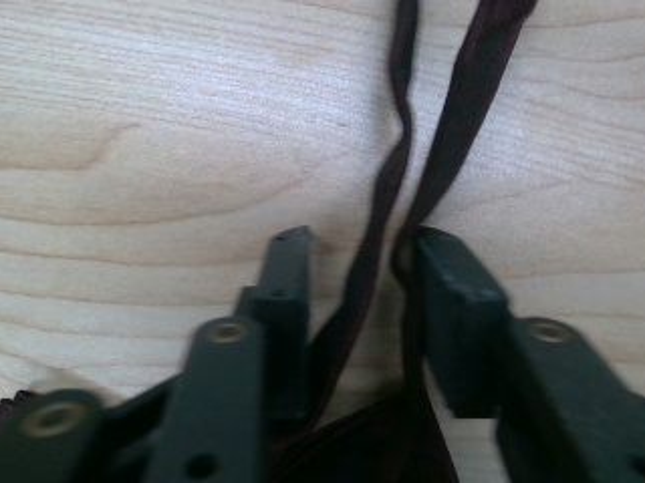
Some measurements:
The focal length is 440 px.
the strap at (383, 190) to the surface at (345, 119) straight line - 2.0 centimetres
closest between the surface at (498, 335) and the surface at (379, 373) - The surface at (498, 335)
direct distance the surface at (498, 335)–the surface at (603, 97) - 7.2 centimetres
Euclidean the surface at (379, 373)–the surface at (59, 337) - 8.5 centimetres
